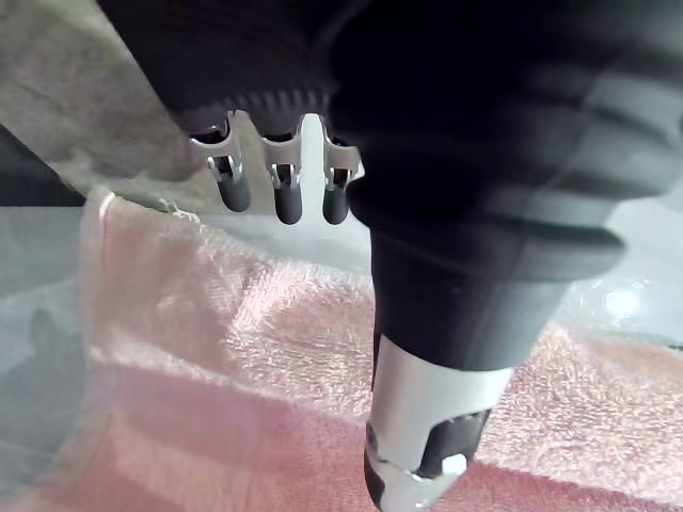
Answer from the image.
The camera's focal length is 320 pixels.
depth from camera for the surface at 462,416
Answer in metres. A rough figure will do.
0.08 m
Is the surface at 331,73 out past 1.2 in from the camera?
yes
